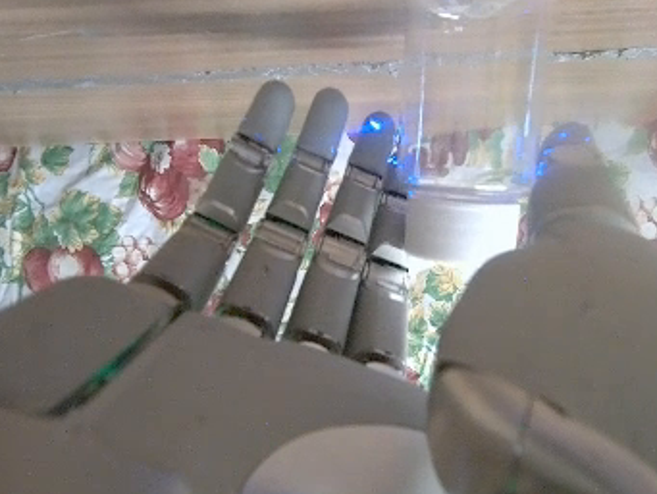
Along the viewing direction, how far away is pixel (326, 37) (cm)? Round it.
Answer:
18 cm
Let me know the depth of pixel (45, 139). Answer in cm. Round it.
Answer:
48 cm
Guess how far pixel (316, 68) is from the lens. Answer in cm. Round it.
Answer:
22 cm
